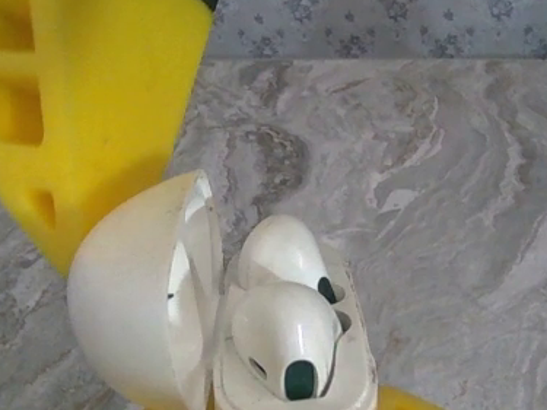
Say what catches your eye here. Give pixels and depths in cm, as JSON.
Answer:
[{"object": "glossy white earbuds", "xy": [282, 331], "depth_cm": 6.6}]

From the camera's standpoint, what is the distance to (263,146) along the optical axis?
1.762ft

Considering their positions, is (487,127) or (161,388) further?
(487,127)

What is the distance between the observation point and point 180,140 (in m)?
0.567

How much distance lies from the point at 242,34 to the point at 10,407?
0.534 m

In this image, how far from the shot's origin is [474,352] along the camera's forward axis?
344 millimetres

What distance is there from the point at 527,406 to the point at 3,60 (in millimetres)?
324

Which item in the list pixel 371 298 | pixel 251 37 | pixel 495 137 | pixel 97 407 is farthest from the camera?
pixel 251 37

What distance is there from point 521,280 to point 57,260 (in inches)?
14.01

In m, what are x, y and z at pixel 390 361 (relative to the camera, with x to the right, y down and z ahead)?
(0.071, 0.096, 0.348)

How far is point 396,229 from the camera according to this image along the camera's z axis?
0.431m

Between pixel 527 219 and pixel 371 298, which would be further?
pixel 527 219

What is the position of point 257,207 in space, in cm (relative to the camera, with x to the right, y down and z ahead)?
(-1.3, 0.2, 47.3)

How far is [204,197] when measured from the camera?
3.62 inches

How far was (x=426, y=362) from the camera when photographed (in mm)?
344

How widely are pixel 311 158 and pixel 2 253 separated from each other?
275 mm

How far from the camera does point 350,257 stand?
1.370 feet

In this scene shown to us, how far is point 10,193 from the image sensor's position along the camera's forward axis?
0.272ft
